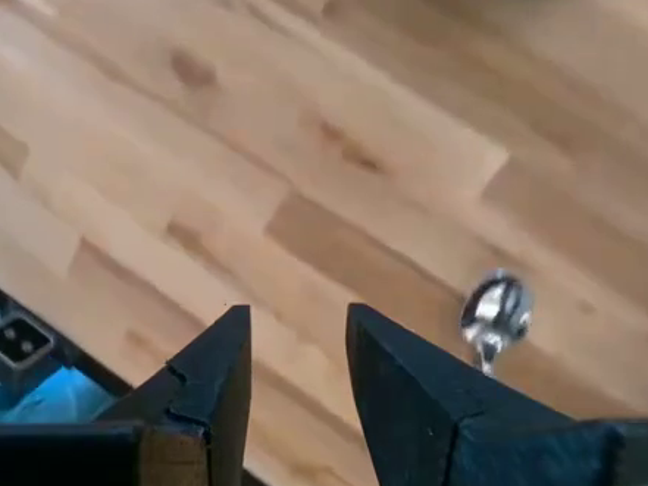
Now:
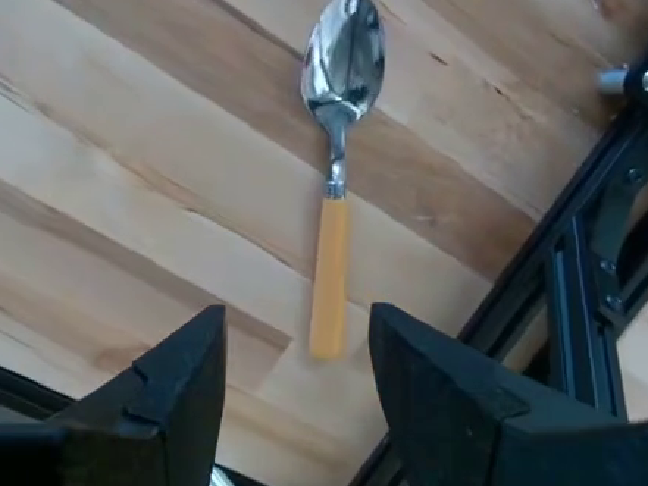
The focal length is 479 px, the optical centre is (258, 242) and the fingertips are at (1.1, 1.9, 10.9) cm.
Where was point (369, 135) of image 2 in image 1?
[514, 356]
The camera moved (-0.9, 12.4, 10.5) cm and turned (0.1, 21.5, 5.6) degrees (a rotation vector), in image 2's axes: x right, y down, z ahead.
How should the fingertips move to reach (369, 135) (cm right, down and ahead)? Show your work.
Same point in image 1: (514, 356)
Lens distortion: small
Without the rotation = (514, 356) rotated by (-0.1, -21.5, -5.6) degrees = (322, 329)
Parallax in y = 329 − 135 = 194 px
Pixels from centre = 329 − 242 = 87 px
Depth = (focal length × move down − pixels from centre × move ahead) / parallax = (479 × 12.4 − 87 × 10.5) / 194 = (5939.6 − 913.5) / 194 = 5026.1 / 194 = 25.9 cm
Right of the camera = (x − centre x) × depth / focal length = (369 − 258) × 25.9 / 479 = 6.0 cm
Down from the camera = (y − centre y) × depth / focal length = (135 − 242) × 25.9 / 479 = -5.8 cm
Offset = (right, down, depth) − fingertips = (6.0, -5.8, 25.9) − (1.1, 1.9, 10.9) = (4.9, -7.7, 15.0) cm
Between the fingers? no
